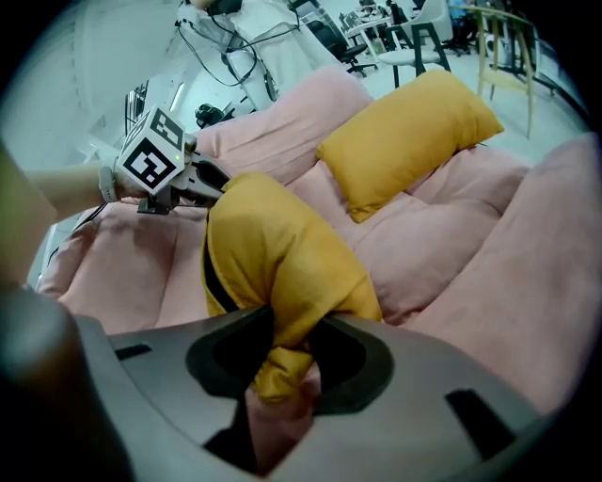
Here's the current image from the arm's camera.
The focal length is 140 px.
[request] Estimate depth: pixel (398, 143).
[reply] 16.8 centimeters
[request] If you stretched a string from pixel (322, 198) straight to pixel (267, 131), how long would it be?
[reply] 19.2 centimeters
[request] What depth does the camera see pixel (205, 198) at?
[reply] 19.1 centimeters
[request] How much more remote from the camera is pixel (322, 198) than pixel (357, 168)?
[reply] 8.6 centimeters
[request] Next: depth of pixel (296, 184) minus depth of pixel (267, 131).
[reply] 7.1 centimeters
[request] What's the z-distance of pixel (329, 117) from the camera?
[reply] 25.5 centimeters
